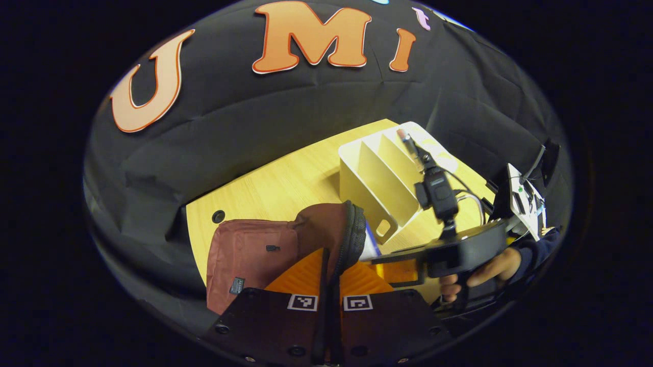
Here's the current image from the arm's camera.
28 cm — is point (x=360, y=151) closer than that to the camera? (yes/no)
No.
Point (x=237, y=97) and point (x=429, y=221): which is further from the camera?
Point (x=429, y=221).
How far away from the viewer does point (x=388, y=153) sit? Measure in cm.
44.2 cm.
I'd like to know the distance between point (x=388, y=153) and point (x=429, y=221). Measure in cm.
27.6 cm.
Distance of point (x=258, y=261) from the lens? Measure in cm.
29.9 cm.
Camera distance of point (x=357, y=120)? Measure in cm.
66.3 cm.
